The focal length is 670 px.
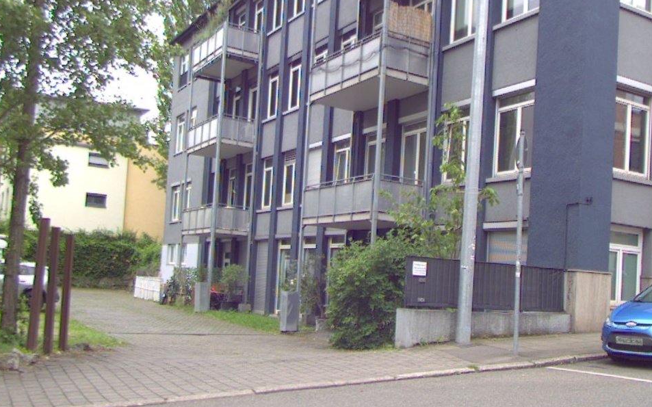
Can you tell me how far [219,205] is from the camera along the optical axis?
2872 centimetres

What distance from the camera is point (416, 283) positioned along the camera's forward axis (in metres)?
12.7

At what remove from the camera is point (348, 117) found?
22733 mm

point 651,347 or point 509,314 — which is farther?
point 509,314

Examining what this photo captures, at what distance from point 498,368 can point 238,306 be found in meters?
19.3

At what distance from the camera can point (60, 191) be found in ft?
154

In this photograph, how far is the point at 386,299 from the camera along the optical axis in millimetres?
15343

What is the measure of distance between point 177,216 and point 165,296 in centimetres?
674

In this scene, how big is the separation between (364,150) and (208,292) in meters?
11.0

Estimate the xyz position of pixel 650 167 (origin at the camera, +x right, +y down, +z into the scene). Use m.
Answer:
(7.77, -0.82, 16.21)

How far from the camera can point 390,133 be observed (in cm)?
2085

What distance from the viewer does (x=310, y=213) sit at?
2086 cm

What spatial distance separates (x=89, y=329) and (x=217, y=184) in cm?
1685

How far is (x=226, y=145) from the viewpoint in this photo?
3054cm

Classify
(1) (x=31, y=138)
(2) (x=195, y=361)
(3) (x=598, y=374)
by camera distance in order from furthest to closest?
(1) (x=31, y=138)
(2) (x=195, y=361)
(3) (x=598, y=374)

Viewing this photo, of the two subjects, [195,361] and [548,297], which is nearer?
[195,361]

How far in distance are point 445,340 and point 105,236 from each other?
36.7m

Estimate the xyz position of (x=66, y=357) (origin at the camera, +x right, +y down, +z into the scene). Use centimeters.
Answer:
(-384, 219, 982)

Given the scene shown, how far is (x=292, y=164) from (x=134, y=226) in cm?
2269

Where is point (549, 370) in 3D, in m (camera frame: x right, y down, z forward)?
(3.22, 2.31, 9.60)

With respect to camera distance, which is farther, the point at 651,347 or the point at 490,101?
the point at 490,101

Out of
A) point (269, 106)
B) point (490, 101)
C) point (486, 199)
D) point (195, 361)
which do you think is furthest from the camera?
point (269, 106)

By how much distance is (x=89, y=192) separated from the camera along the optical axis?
158 feet
